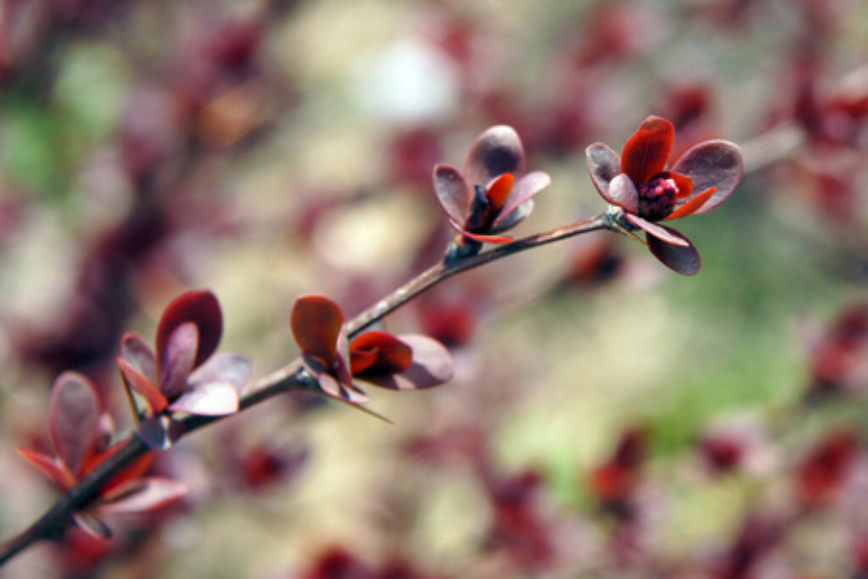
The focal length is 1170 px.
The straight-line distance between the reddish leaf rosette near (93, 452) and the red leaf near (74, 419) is 0.7 centimeters.
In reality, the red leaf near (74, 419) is 0.7 centimeters wide.
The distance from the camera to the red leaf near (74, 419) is 16.3 centimeters.
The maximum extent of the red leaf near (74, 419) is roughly 1.4 centimeters.
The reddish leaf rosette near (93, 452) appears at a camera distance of 16.7 centimeters.
